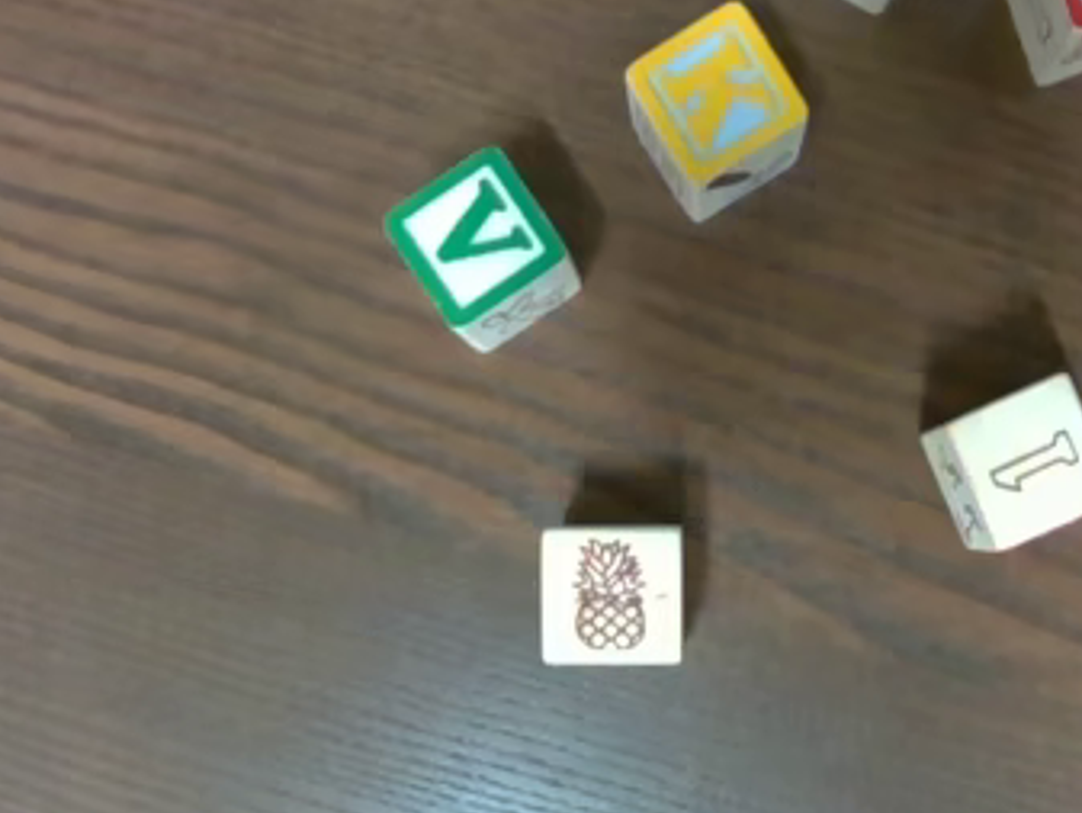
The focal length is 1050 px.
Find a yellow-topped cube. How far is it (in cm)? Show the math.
Pixel: (720, 110)
Endpoints: (650, 152), (784, 68)
Apparent span = √((784 − 650)² + (152 − 68)²) = 158 px
Actual span ≈ 3.4 cm
Distance = focal length × actual span ÷ apparent span = 1050 × 3.4 ÷ 158 = 22.6 cm
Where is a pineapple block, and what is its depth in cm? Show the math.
Pixel: (611, 602)
Endpoints: (541, 596), (682, 596)
Apparent span = 682 − 541 = 141 px
Actual span ≈ 3.1 cm
Distance = focal length × actual span ÷ apparent span = 1050 × 3.1 ÷ 141 = 23.1 cm
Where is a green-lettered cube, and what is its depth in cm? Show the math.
Pixel: (476, 239)
Endpoints: (438, 182), (532, 323)
Apparent span = √((532 − 438)² + (323 − 182)²) = 169 px
Actual span ≈ 3.7 cm
Distance = focal length × actual span ÷ apparent span = 1050 × 3.7 ÷ 169 = 23.0 cm
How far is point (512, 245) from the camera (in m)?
0.225
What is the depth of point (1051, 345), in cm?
25.6
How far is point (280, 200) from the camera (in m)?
0.256
